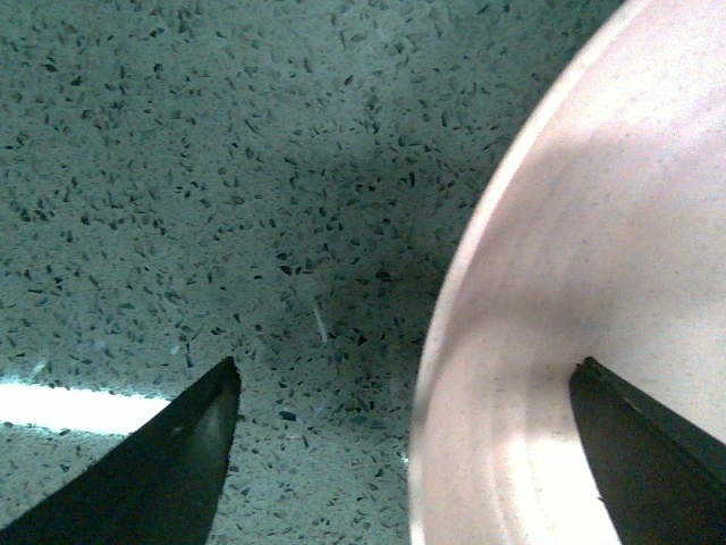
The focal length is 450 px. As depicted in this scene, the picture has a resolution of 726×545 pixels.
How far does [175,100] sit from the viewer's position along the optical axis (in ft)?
0.335

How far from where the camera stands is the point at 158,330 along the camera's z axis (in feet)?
0.358

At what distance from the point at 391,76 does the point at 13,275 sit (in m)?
0.102

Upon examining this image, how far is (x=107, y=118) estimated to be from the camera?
0.103 meters

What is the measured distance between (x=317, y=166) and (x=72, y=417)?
0.288 ft

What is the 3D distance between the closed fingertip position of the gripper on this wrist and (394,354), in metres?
0.007

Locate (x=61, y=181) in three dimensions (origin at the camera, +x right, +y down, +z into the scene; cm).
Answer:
(-7.1, -2.3, 10.6)

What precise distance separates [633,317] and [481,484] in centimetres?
5.2

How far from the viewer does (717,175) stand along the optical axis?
0.321 feet

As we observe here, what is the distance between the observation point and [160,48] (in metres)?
0.101

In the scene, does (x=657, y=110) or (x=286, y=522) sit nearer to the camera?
(x=657, y=110)

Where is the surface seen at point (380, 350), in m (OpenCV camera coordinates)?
(0.004, 0.017, 0.107)

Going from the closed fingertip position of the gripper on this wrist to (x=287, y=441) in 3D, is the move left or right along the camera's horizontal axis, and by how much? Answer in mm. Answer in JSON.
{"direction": "left", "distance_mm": 27}

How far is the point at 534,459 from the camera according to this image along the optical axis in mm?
107

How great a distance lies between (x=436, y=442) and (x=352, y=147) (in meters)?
0.065

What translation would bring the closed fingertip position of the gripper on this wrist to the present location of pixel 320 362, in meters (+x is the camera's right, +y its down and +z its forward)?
(-0.019, -0.001, 0.007)

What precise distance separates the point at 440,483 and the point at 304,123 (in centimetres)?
8.2

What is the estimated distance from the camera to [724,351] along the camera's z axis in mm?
103

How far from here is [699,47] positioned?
88 millimetres

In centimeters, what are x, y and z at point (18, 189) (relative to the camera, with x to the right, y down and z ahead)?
(-8.2, -2.1, 10.6)

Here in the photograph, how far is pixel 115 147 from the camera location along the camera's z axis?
0.342ft

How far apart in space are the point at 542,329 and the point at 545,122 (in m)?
0.050

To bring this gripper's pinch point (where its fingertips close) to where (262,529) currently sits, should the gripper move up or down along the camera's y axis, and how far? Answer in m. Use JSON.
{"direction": "down", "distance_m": 0.043}
